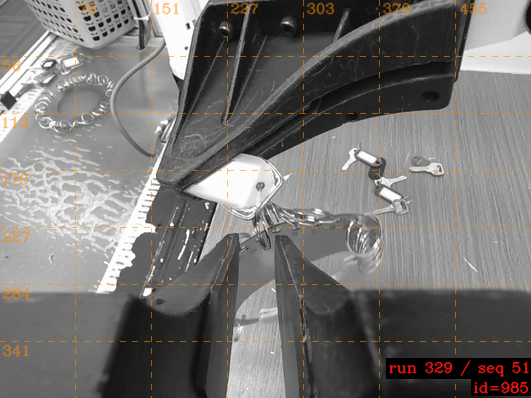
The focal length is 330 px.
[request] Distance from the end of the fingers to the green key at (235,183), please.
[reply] approximately 3.5 centimeters
